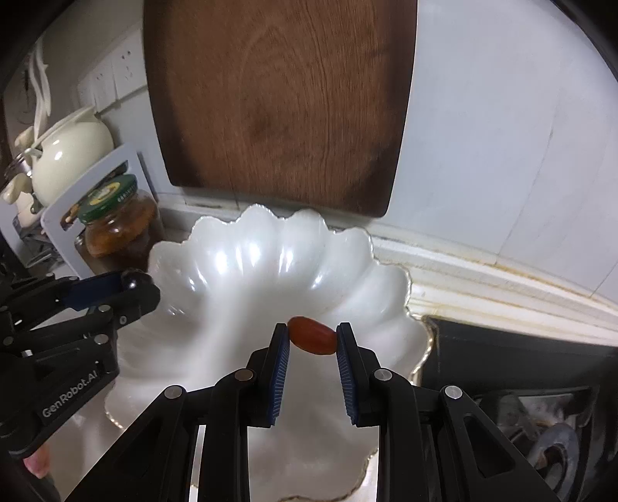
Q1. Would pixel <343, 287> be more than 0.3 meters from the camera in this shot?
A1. No

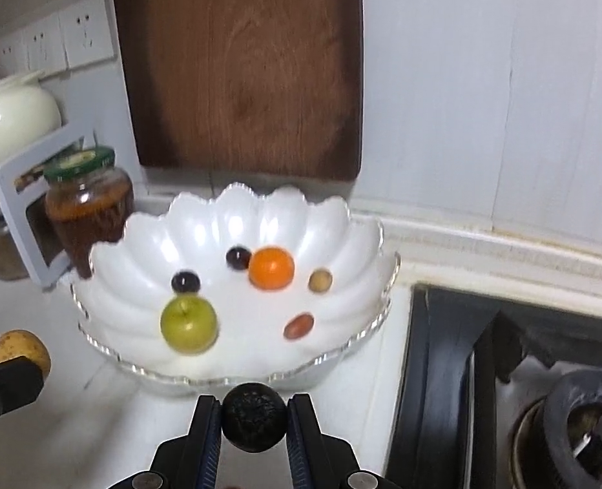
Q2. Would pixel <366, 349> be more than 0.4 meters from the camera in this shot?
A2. No

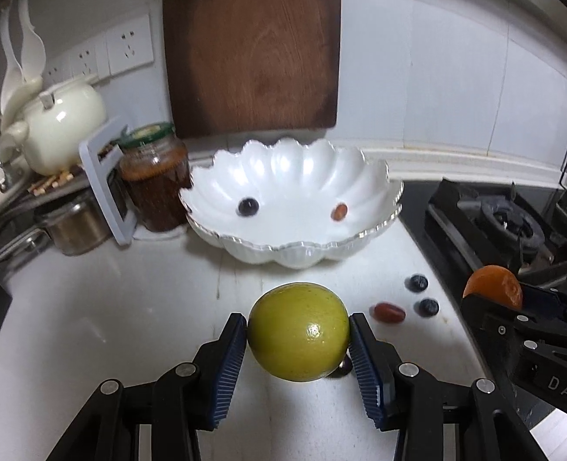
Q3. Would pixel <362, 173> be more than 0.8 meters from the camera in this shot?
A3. No

